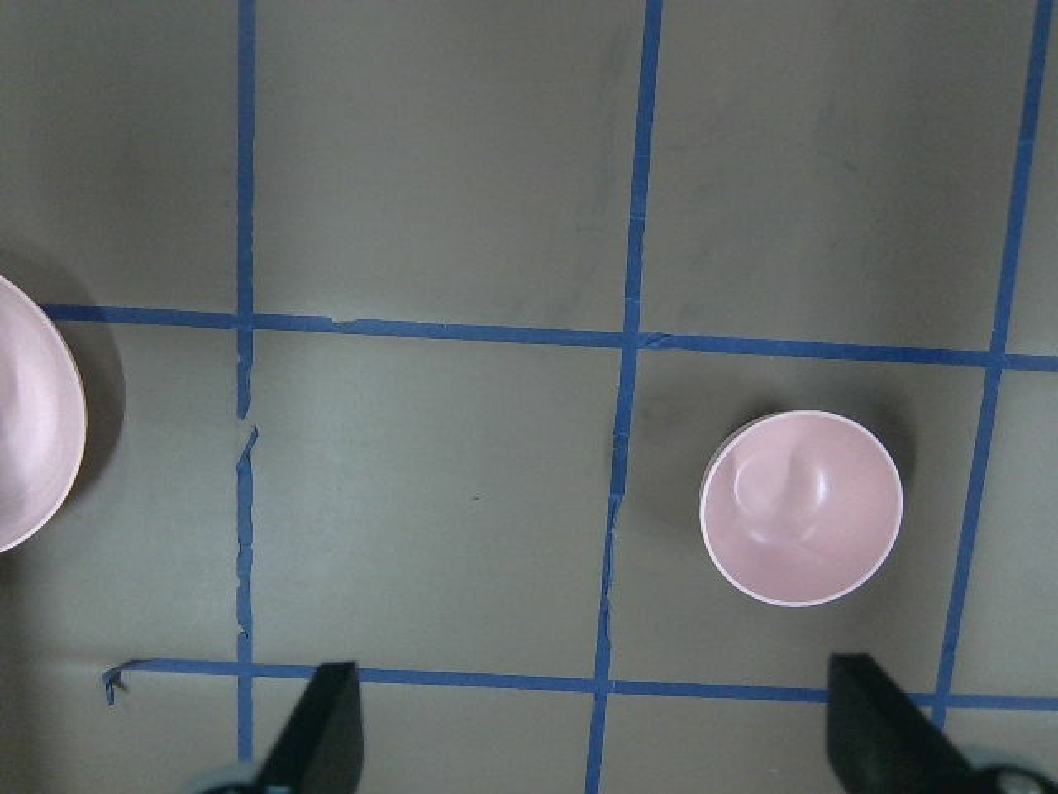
**Question:** Edge to edge, how wide is the small deep pink bowl, in millimeters? A rough figure will do. Digits only.
**Answer:** 116

